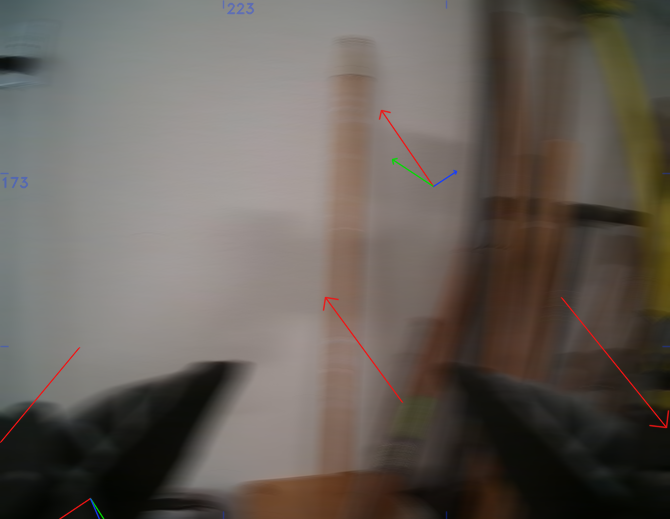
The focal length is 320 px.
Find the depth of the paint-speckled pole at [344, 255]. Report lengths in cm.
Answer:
around 50.4 centimeters
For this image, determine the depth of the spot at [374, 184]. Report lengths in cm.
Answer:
around 57.1 centimeters
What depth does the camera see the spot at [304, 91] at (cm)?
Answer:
around 50.8 centimeters
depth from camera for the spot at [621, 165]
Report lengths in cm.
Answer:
around 68.3 centimeters
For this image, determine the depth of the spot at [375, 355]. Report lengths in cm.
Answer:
around 66.9 centimeters
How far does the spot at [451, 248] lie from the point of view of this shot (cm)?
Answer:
around 63.8 centimeters
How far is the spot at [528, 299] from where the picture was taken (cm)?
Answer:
around 67.2 centimeters
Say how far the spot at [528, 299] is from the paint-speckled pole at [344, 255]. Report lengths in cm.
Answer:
around 45.7 centimeters
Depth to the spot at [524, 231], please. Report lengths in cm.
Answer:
around 58.4 centimeters
